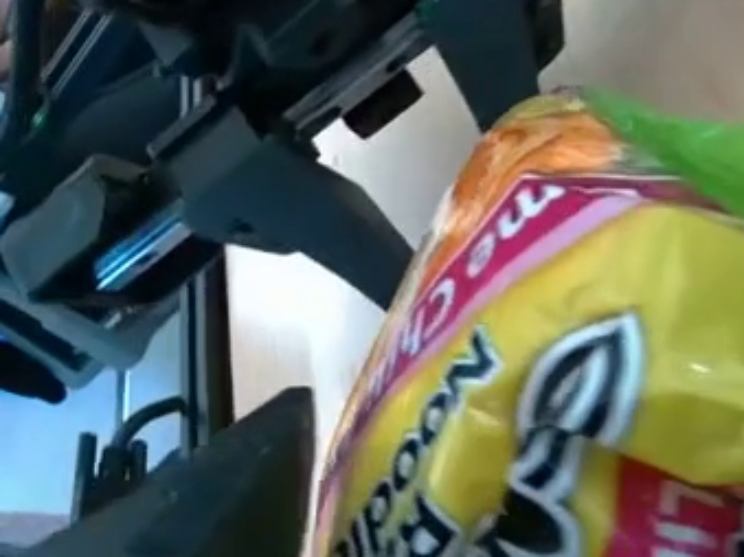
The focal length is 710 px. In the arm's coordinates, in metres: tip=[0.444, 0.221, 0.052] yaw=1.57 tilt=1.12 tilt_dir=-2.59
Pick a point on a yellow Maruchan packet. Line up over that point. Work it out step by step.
Yellow Maruchan packet: pixel (659, 362)
Where the gripper would land: (471, 414)
Error right in the picture ≈ 0.041 m
Error up in the picture ≈ -0.011 m (measured parallel to the ground, though from here the point appears above the landing spot)
Picture right, in the arm's axes = (cos(yaw), sin(yaw)) = (cos(1.57), sin(1.57)) = (0.001, 1.000)
Picture up, in the arm's axes = (-sin(yaw), cos(yaw)) = (-1.000, 0.001)
Move = error right × picture right + error up × picture up = 0.041 × (0.001, 1.000) + (-0.011) × (-1.000, 0.001) = (0.011, 0.041) m
New position = tip + move = (0.444, 0.221) + (0.011, 0.041) = (0.455, 0.262) m
Distance to move = √(0.011² + 0.041²) = 0.042 m
Lined up to begin with (within 0.02 m)? 0.042 ≥ 0.02, so no
